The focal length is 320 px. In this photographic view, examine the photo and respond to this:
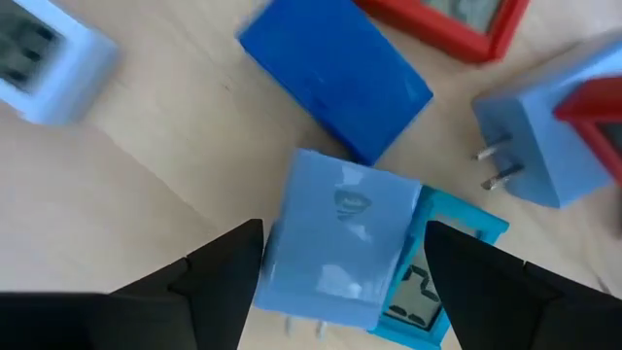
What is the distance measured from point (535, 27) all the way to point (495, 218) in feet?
0.26

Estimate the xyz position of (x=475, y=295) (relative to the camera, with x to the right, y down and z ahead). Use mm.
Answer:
(40, 29, 77)

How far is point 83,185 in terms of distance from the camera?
11.6cm

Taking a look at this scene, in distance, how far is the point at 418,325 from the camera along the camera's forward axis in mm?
126

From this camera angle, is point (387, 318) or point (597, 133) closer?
point (597, 133)

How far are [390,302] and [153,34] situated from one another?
0.13m

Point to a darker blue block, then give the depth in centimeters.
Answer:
(335, 78), 10.4 centimeters

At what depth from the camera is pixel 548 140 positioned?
0.341ft

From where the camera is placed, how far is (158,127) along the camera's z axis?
116 millimetres

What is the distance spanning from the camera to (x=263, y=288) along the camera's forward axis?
0.10 m

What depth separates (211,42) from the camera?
0.373ft

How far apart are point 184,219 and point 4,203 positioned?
2.52 inches

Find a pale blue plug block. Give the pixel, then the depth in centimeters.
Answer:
[335, 249], 9.9 centimeters

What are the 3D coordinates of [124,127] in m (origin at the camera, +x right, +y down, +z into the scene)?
(-0.070, -0.018, 0.115)

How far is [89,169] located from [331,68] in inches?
3.77

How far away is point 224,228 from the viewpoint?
0.408ft

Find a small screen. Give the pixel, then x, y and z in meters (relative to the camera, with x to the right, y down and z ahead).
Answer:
(417, 292), at (0.041, 0.045, 0.125)

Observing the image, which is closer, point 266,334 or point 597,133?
point 597,133

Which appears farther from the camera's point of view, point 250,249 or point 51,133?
point 51,133

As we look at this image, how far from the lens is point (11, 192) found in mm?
114
